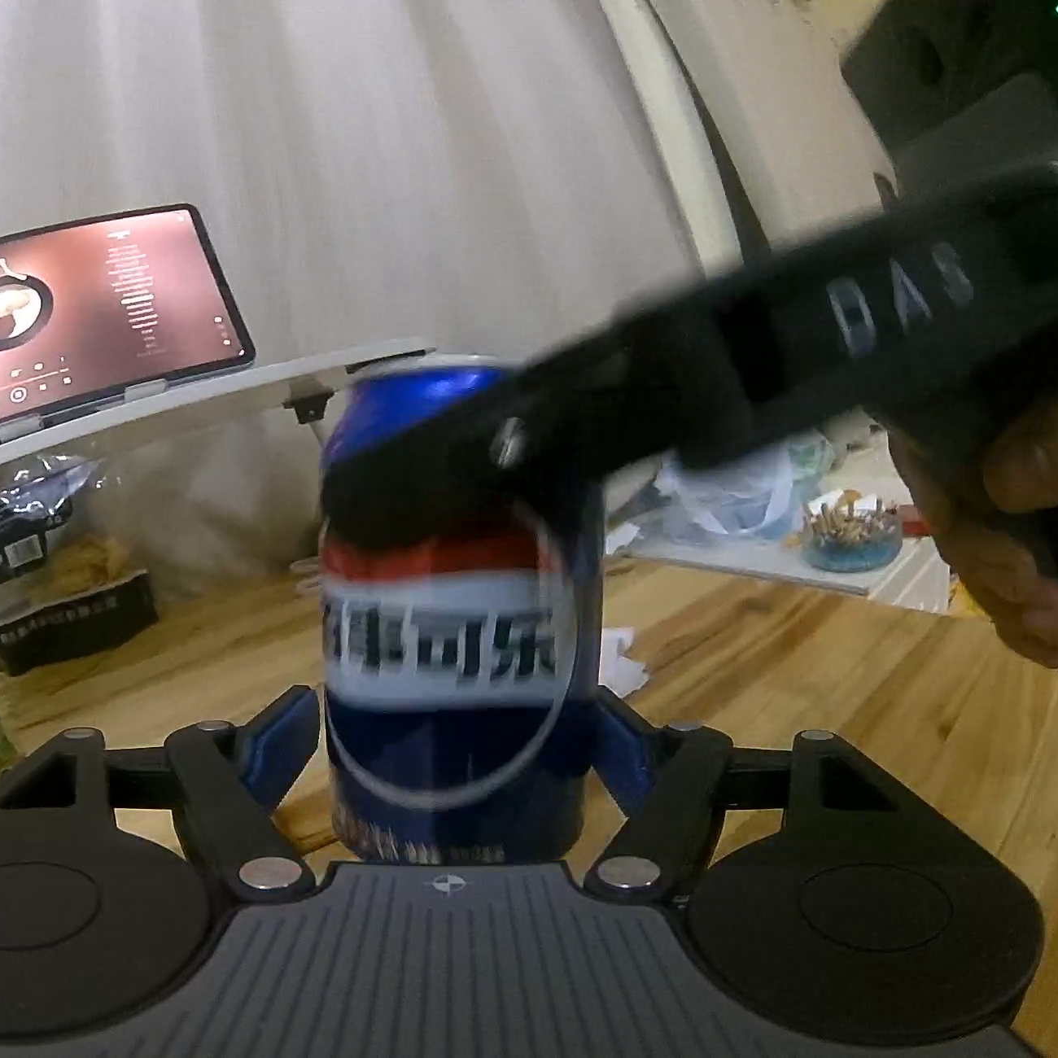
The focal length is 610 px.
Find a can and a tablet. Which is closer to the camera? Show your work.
Can: pixel (459, 644), depth ≈ 10.6 cm
Tablet: pixel (34, 328), depth ≈ 31.5 cm
Comparison: 10.6 < 31.5
Closer to the camera: can
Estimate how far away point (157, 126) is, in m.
0.58
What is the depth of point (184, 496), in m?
0.71
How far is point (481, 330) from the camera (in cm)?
81.6
